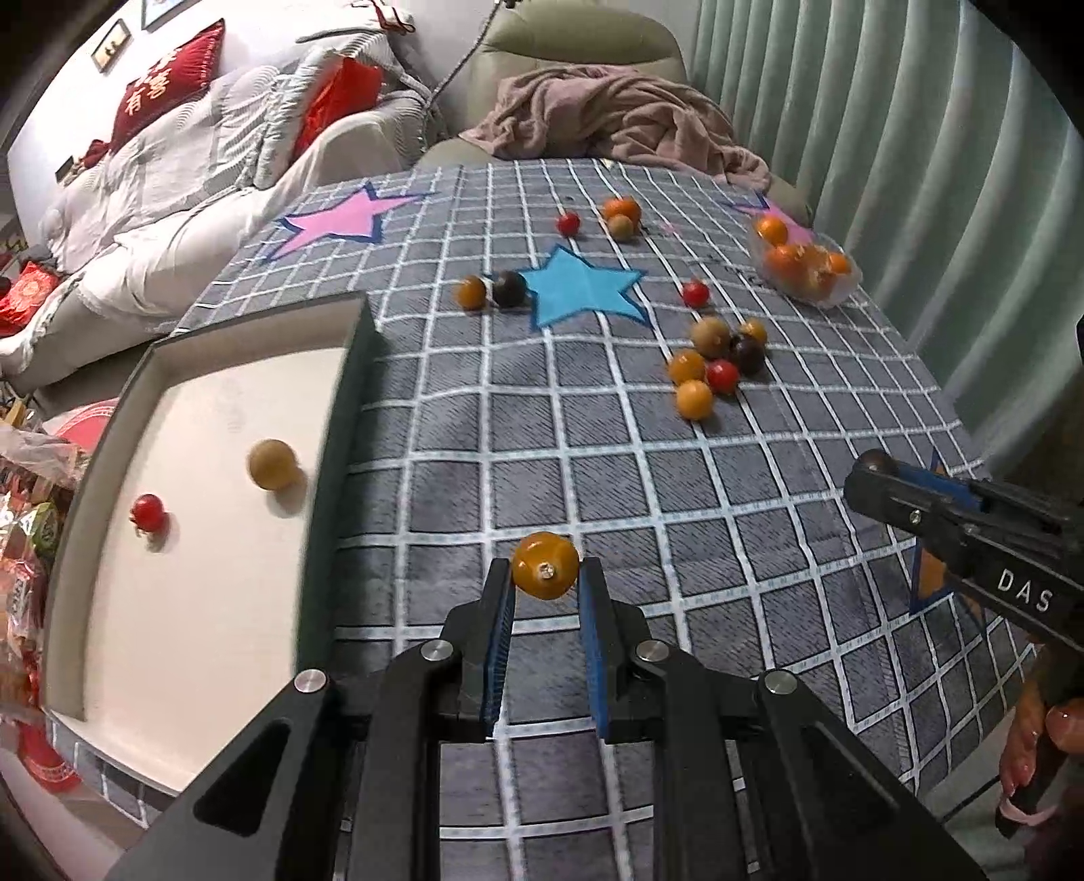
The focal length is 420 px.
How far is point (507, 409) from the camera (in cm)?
22.5
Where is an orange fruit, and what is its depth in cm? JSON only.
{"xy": [543, 561], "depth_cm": 11.3}
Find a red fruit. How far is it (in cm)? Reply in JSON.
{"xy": [720, 374], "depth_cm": 23.6}
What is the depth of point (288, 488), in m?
0.187
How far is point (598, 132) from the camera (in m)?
0.759
